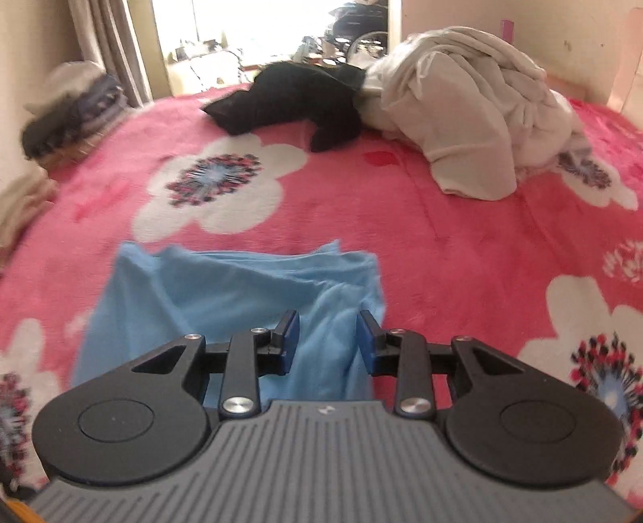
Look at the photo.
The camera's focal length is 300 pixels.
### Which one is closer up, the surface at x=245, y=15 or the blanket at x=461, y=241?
the blanket at x=461, y=241

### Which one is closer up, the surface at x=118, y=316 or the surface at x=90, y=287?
the surface at x=118, y=316

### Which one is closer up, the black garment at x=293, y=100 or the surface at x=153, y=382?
the surface at x=153, y=382

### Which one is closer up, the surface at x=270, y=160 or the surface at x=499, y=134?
the surface at x=499, y=134

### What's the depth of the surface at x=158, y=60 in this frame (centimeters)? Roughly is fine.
approximately 144 centimeters

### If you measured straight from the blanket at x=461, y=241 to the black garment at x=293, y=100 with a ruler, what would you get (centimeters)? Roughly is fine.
approximately 34 centimeters

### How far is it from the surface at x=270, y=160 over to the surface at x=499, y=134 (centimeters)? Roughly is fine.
approximately 29 centimeters

